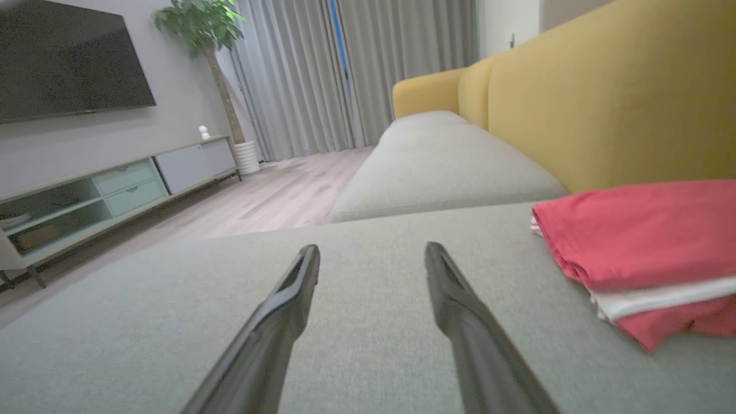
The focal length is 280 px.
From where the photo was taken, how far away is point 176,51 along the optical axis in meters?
2.74

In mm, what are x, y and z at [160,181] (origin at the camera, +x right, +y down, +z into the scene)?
(-1592, -371, 2139)

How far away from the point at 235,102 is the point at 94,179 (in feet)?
7.59

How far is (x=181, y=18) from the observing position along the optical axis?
257.4cm

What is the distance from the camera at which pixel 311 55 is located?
11.167 feet

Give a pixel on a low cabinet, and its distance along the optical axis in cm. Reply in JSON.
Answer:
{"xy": [114, 184], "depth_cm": 181.4}

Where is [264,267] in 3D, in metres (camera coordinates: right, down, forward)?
(-0.139, 0.051, 0.379)

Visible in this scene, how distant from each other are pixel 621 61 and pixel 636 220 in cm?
39.9

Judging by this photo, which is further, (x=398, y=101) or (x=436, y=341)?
(x=398, y=101)

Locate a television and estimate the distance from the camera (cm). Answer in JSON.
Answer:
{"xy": [62, 58], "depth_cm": 171.0}

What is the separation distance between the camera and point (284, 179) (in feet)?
9.15

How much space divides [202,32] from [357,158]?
1.96 meters

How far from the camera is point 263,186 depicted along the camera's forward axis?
2.67 m

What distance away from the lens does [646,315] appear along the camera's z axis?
187 mm

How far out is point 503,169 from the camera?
2.174ft

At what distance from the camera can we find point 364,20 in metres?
3.15

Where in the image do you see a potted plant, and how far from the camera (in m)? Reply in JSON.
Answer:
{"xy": [195, 23], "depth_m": 2.613}

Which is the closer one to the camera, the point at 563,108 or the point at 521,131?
the point at 563,108

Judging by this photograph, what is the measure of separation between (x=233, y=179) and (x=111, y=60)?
149.0 cm

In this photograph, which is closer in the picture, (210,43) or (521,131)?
(521,131)
